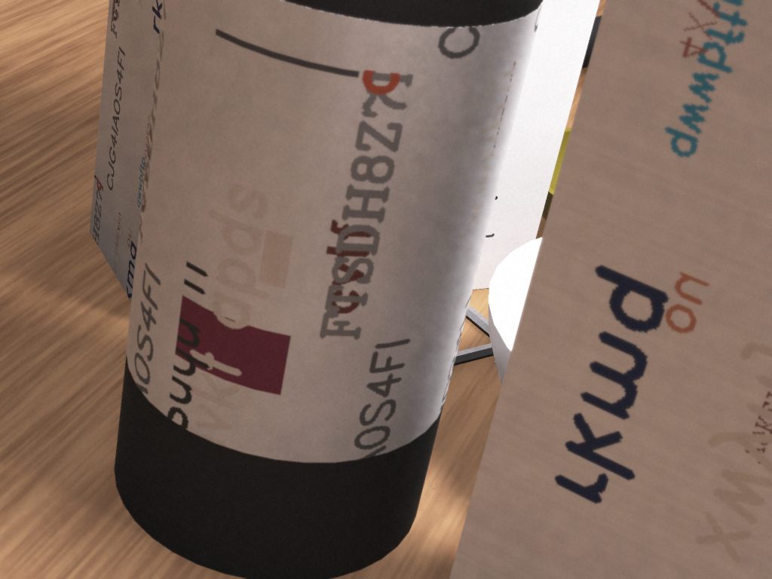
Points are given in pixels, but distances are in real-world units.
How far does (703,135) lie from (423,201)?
0.077 metres

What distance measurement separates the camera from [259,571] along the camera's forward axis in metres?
0.359

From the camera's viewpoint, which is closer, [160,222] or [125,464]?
[160,222]

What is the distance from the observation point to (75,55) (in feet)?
2.096

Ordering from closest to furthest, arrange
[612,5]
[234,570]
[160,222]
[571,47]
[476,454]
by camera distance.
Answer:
1. [612,5]
2. [160,222]
3. [234,570]
4. [476,454]
5. [571,47]

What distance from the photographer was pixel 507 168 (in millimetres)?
490

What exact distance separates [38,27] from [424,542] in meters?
0.381

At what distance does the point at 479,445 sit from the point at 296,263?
0.139 m

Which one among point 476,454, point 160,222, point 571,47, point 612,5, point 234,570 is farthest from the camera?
point 571,47

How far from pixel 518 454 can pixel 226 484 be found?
8.3 centimetres

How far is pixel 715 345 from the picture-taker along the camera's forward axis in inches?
10.55

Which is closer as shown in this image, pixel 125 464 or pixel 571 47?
pixel 125 464

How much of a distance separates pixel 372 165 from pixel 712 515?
103 mm

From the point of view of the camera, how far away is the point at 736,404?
270mm

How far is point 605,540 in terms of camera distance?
29.8 cm

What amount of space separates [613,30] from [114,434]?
0.691 ft

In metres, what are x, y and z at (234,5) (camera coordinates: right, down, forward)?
(-0.032, -0.060, 0.291)

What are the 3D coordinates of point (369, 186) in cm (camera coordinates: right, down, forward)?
(-0.4, -2.3, 30.4)

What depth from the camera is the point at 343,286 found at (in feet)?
1.039

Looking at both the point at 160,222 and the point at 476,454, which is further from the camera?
the point at 476,454

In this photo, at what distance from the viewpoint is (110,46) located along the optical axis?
1.508 ft

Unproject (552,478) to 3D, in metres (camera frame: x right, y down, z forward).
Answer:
(0.036, 0.041, 0.299)

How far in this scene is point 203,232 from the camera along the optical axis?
0.319 metres
